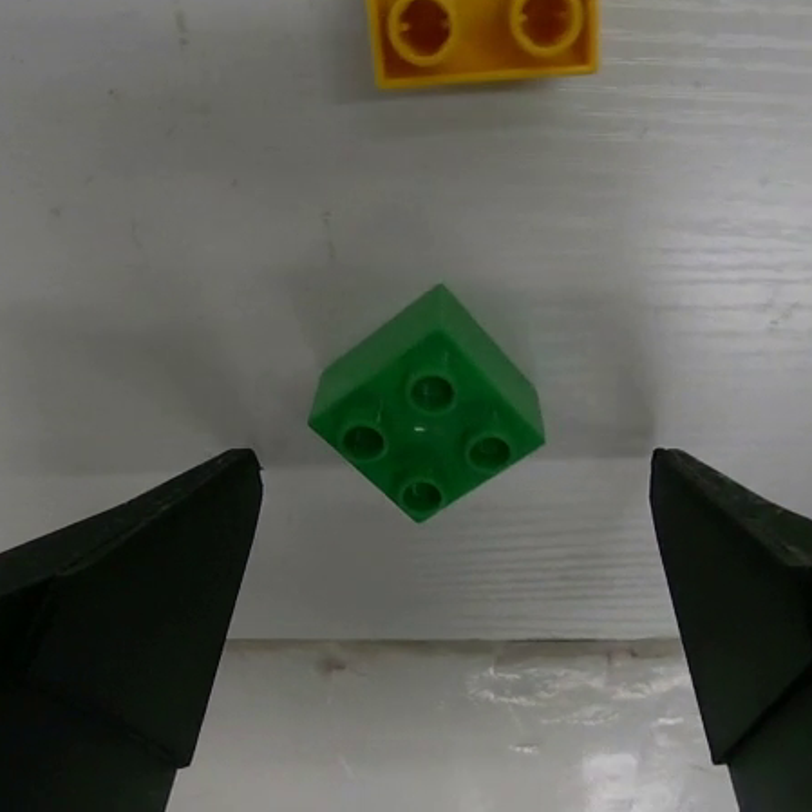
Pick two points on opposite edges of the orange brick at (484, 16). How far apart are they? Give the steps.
True span ≈ 3.2 cm
Edge pixels: (369, 16), (597, 16)
Span in the image = 597 - 369 = 228 px
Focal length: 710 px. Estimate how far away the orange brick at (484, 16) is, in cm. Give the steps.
Depth = focal length * true span / span in the image = 710 * 3.2 / 228 = 10.0 cm
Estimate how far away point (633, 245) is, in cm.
13.0
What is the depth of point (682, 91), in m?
0.12
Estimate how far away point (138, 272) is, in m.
0.13
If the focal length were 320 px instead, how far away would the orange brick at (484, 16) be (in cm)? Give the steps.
Depth = focal length * true span / span in the image = 320 * 3.2 / 228 = 4.5 cm
